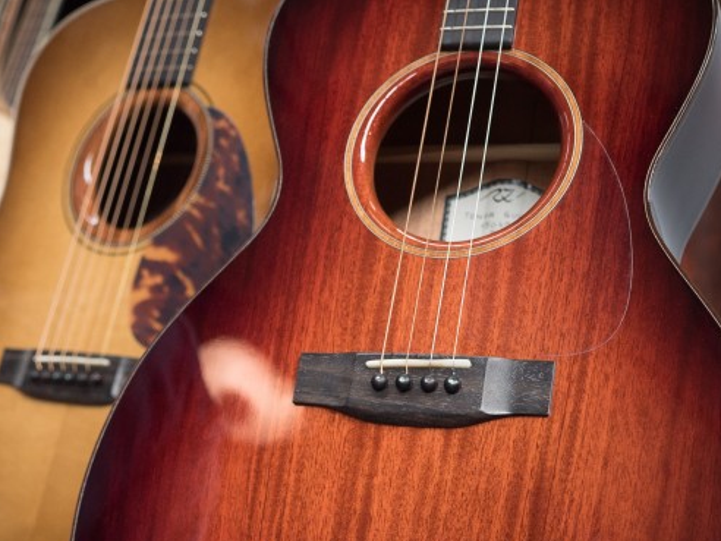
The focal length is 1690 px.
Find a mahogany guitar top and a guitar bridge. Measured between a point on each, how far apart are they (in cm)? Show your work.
Mahogany guitar top: pixel (437, 527), depth ~ 90.3 cm
Guitar bridge: pixel (422, 389), depth ~ 92.3 cm
Difference across the image ~ 7.4 cm
Depth difference = 92.3 - 90.3 = 2.0 cm
Distance = sqrt(difference across the image**2 + depth difference**2) = sqrt(7.4**2 + 2.0**2) = 7.7 cm
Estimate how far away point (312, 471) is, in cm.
93.5
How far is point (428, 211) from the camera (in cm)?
103.8
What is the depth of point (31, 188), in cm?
127.9
